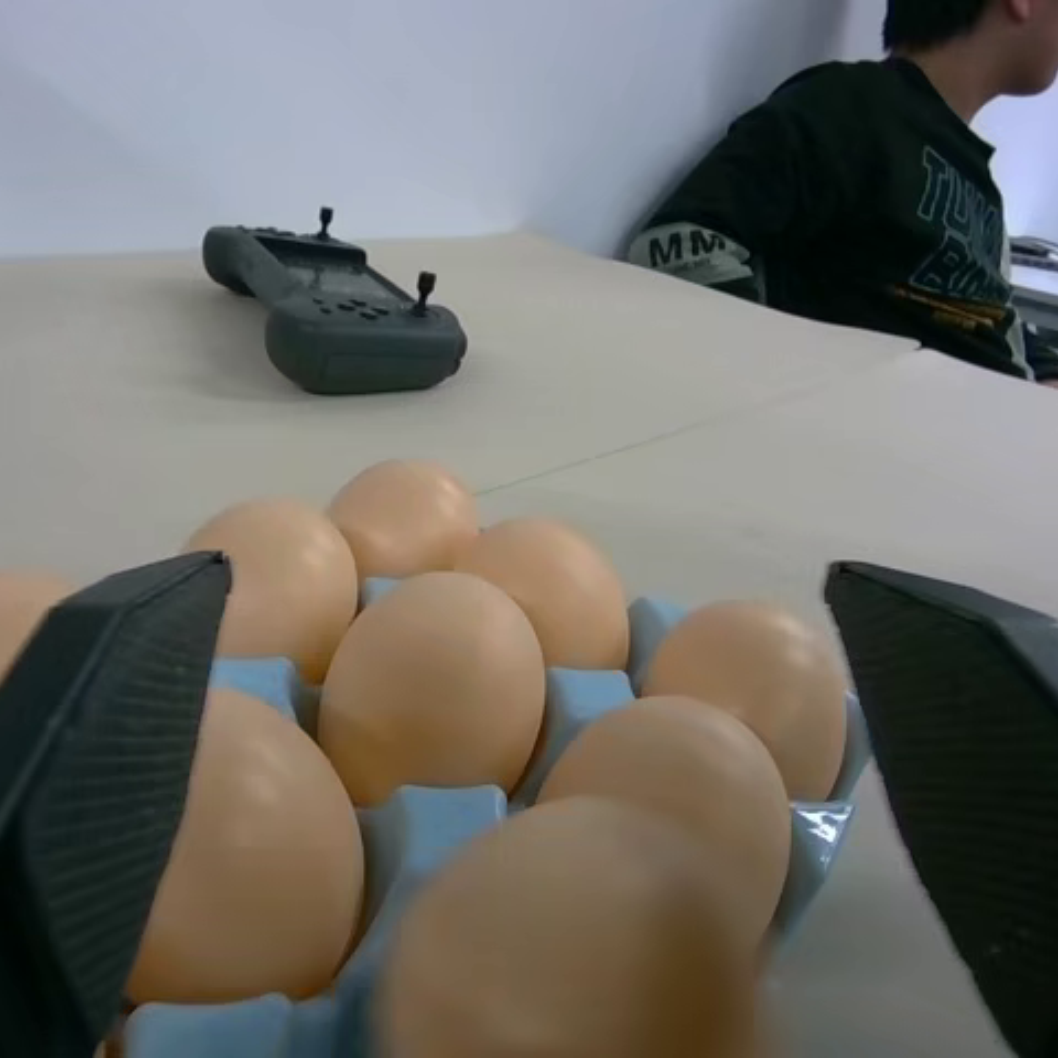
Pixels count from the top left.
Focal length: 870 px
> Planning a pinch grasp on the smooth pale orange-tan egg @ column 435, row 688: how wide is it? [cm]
4.0 centimetres
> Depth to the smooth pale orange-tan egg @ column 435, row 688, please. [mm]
151 millimetres
